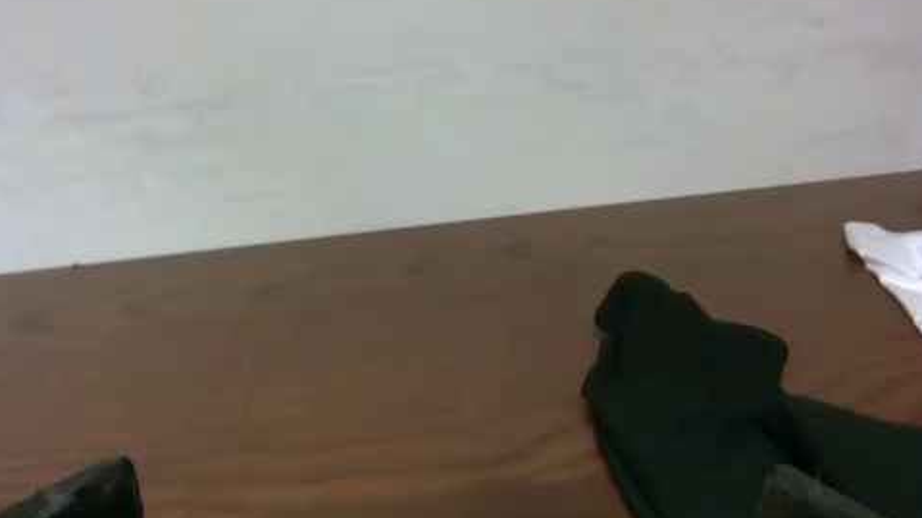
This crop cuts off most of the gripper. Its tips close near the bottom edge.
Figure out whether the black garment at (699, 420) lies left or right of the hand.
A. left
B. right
B

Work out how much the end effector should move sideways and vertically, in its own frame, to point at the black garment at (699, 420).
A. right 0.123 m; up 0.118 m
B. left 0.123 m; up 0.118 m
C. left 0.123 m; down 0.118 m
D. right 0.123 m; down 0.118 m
D

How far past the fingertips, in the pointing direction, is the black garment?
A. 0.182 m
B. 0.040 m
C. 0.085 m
A

